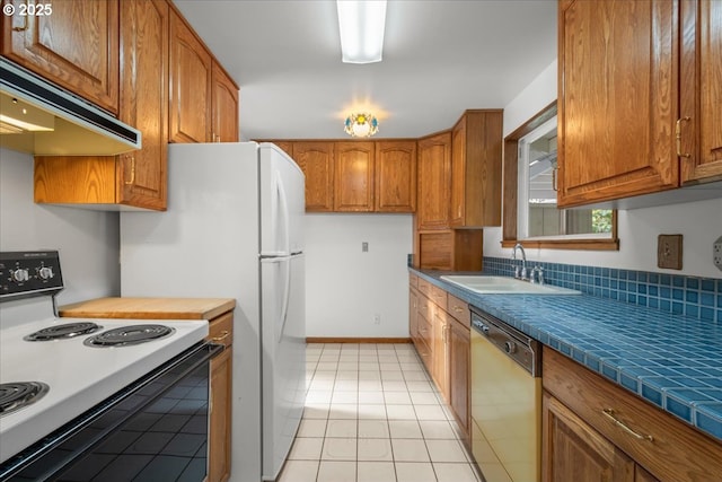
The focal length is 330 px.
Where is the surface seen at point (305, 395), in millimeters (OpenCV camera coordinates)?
(-413, 1143, 2439)

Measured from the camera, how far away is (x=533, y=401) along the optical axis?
111 cm

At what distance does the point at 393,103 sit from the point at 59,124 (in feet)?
7.20

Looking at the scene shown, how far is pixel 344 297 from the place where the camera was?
159 inches

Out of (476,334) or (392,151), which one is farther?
(392,151)

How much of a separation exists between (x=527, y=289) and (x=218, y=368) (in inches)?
72.3

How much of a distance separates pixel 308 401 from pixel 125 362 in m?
1.90

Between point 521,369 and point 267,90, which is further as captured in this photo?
point 267,90

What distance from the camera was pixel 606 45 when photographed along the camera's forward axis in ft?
3.85

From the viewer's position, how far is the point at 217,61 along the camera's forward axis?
2.08m

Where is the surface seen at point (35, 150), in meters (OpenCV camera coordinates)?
(-1.25, -0.35, 1.27)

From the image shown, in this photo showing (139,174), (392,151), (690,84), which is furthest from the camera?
(392,151)

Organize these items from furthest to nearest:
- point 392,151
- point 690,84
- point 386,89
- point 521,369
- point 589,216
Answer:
point 392,151
point 386,89
point 589,216
point 521,369
point 690,84

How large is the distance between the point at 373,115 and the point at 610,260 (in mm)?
2107

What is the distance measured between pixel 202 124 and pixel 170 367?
1.45 meters

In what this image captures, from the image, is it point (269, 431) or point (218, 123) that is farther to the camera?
point (218, 123)

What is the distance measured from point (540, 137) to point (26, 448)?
300 cm

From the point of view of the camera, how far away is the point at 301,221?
2.25 m

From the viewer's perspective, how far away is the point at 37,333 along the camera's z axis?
1112 mm

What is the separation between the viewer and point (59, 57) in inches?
40.3

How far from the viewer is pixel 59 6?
102 centimetres

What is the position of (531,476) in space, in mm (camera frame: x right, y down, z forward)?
(571, 787, 1102)

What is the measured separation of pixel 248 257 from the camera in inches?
63.6
